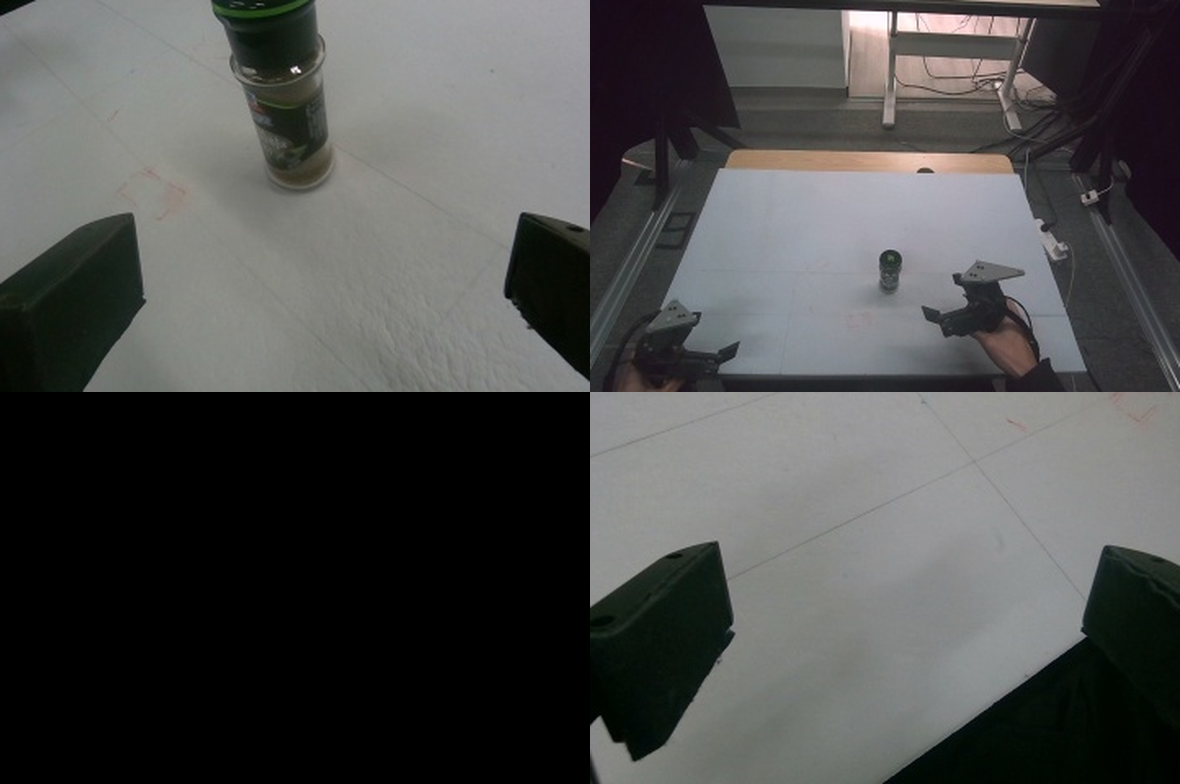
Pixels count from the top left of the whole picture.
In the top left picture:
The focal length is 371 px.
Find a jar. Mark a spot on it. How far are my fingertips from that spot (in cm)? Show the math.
Where the fingertips would meet: pixel (317, 225), depth ≈ 11.2 cm
Jar: pixel (281, 93), depth ≈ 15.6 cm
Forward = object depth - fingertip depth = 15.6 - 11.2 = 4.4 cm
Right of the fingertips ≈ -1.2 cm
Down from the fingertips ≈ -5.3 cm
Total distance = √(forward² + right² + down²) = √(4.4² + (-1.2)² + (-5.3)²) = 7.0 cm
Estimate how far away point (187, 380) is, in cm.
16.4
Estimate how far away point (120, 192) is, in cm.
23.7
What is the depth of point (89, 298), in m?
0.07
